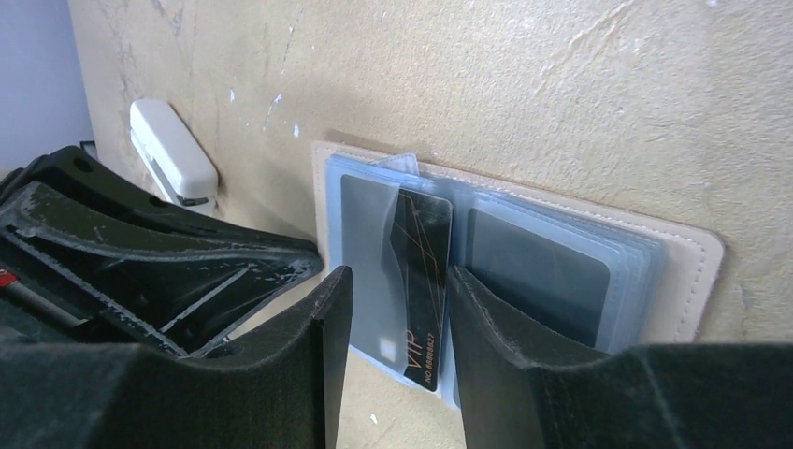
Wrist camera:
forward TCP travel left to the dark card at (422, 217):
1.4 cm
